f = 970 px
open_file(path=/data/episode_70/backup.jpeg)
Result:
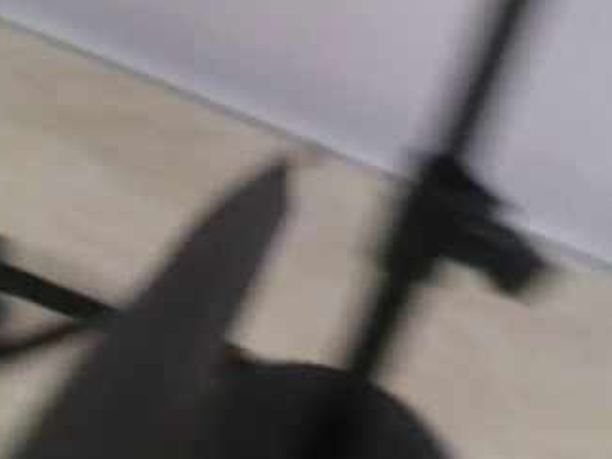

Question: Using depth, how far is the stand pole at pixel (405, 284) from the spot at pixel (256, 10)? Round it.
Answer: I get 28 centimetres.

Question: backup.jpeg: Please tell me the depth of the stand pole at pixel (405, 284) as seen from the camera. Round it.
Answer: Maybe 24 centimetres.

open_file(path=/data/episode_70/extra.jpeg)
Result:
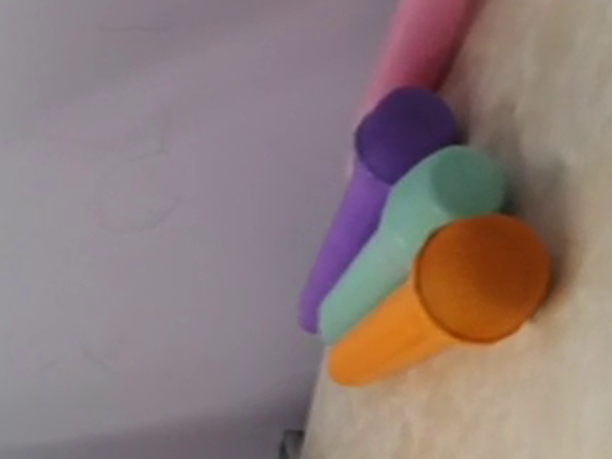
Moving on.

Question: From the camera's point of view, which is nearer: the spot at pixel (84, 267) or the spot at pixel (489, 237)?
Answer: Pretty sure it's the spot at pixel (489, 237).

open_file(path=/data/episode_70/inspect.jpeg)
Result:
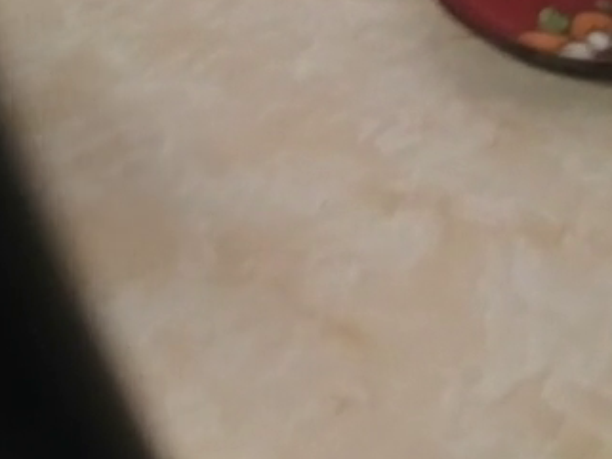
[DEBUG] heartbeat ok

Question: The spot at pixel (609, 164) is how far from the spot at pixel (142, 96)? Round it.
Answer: approx 19 centimetres

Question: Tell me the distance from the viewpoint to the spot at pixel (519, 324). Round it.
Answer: 28 centimetres or so.

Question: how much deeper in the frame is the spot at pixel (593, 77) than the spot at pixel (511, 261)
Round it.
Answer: Estimated 6 centimetres.

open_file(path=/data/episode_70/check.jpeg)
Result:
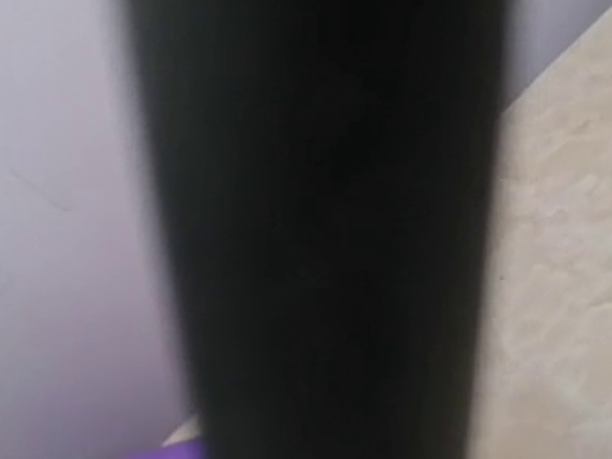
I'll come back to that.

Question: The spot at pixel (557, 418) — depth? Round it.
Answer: Looks like 44 centimetres.

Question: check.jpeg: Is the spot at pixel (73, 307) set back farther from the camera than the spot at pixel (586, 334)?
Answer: yes

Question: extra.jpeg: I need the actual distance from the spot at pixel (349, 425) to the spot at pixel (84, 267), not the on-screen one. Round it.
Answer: Roughly 23 centimetres.

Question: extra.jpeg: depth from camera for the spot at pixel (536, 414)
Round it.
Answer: It's roughly 35 centimetres from the lens.

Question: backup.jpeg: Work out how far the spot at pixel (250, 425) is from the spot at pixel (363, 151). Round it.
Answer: Best guess: 22 centimetres.

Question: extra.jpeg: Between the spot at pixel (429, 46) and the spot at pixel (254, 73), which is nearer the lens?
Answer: The spot at pixel (429, 46) is closest.

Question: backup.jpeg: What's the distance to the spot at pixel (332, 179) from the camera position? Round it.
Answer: That's 47 centimetres.

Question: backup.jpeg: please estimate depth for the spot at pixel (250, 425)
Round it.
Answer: The camera is 33 centimetres from the spot at pixel (250, 425).

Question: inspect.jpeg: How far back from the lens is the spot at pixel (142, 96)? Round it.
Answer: Approximately 40 centimetres.

